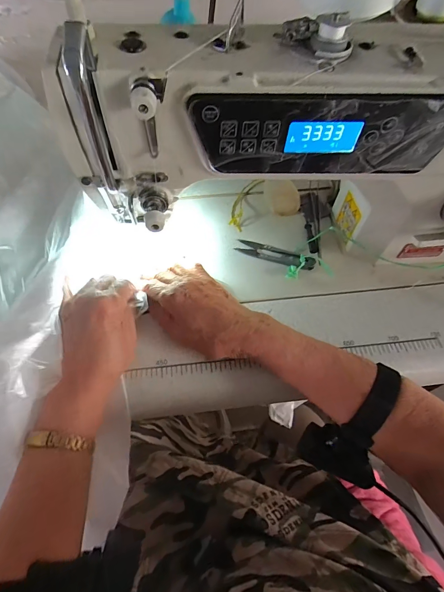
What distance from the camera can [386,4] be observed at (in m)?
0.475

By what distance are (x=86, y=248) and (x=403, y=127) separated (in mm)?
334

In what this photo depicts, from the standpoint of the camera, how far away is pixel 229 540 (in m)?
0.386

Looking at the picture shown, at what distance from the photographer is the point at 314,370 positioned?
0.293 metres

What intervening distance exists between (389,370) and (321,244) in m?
0.168

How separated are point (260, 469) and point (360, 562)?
178 millimetres

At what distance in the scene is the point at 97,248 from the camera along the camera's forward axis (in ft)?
1.282

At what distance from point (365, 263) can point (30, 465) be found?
1.283ft

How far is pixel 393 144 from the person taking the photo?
257 millimetres

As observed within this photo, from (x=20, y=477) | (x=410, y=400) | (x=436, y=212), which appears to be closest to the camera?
(x=20, y=477)

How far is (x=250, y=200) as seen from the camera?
45.0 centimetres

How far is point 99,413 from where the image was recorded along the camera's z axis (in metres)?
0.280

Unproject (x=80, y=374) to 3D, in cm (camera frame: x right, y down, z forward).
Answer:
(-12.1, 6.7, 28.0)

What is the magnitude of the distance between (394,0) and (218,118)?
0.464 meters

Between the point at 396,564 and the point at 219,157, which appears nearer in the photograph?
the point at 219,157

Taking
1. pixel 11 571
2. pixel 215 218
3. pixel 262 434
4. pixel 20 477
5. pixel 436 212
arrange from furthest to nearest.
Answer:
pixel 262 434 → pixel 215 218 → pixel 436 212 → pixel 20 477 → pixel 11 571

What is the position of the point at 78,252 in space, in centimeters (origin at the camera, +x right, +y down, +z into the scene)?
(-16.6, -5.1, 37.9)

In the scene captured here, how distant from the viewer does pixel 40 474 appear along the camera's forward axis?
247 mm

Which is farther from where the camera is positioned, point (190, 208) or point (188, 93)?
point (190, 208)

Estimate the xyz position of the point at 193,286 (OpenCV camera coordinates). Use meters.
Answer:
(-0.028, -0.010, 0.330)

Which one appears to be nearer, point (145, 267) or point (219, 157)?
point (219, 157)

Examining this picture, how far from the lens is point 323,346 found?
0.998 ft

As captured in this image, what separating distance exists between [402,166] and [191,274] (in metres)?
0.221
